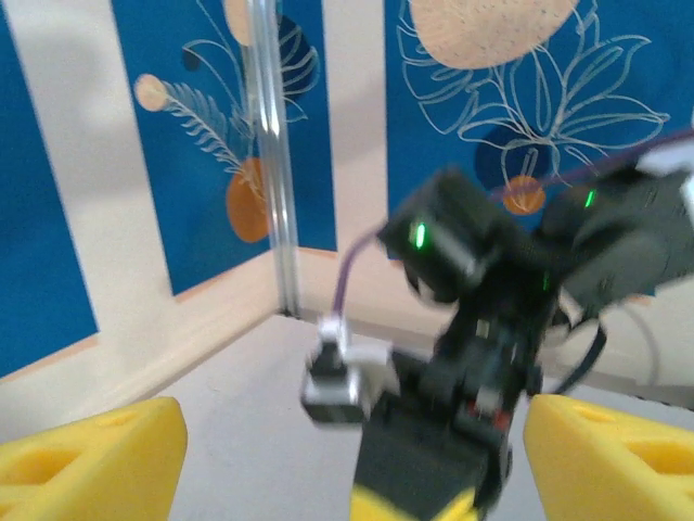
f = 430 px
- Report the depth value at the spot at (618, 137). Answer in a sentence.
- The camera sees the spot at (618, 137) at a depth of 563 millimeters.
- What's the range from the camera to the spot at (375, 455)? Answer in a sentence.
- In camera coordinates, the spot at (375, 455) has a depth of 203 millimeters.
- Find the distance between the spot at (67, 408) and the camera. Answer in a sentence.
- The distance between the lens and the spot at (67, 408) is 562 millimeters.
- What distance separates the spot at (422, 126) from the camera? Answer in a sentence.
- Measured from the camera, the spot at (422, 126) is 692 millimeters away.
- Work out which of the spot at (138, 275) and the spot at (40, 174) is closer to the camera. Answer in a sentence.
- In the comparison between the spot at (138, 275) and the spot at (40, 174), the closer to the camera is the spot at (40, 174).
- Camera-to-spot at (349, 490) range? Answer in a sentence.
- The camera's distance to the spot at (349, 490) comes out to 471 millimeters.
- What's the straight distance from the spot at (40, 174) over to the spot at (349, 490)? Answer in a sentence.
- The spot at (40, 174) and the spot at (349, 490) sit about 513 millimeters from each other.
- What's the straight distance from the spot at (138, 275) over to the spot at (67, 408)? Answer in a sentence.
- Measured in 3D, the distance from the spot at (138, 275) to the spot at (67, 408) is 198 millimeters.
